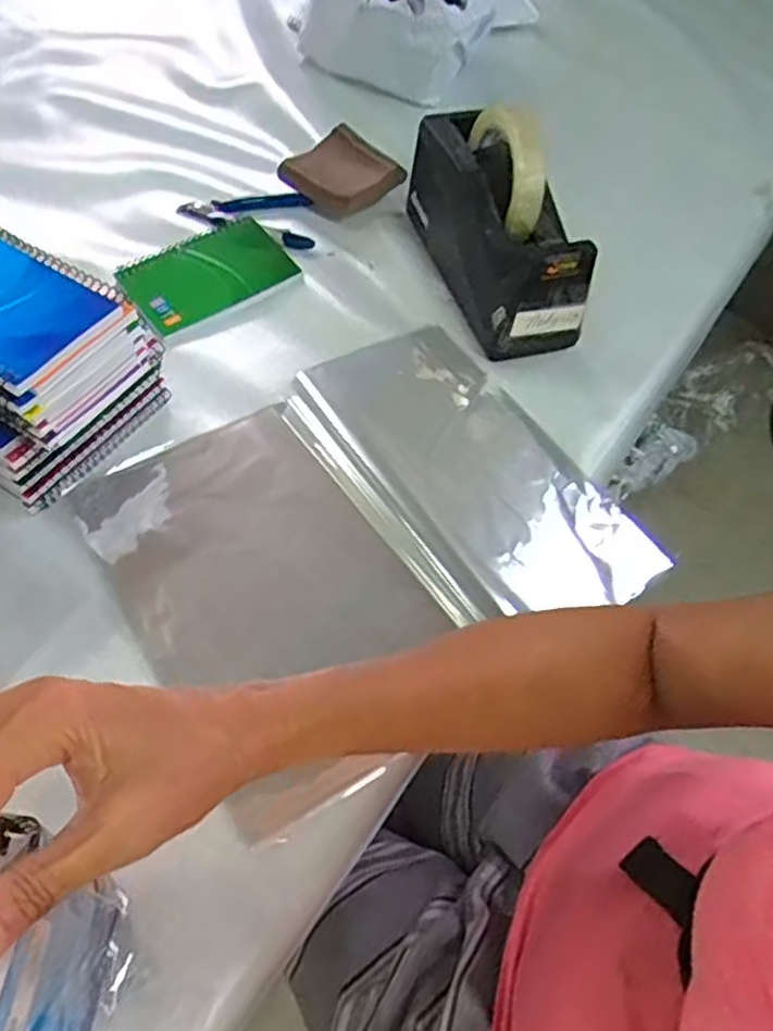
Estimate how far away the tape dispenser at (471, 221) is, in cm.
59.0
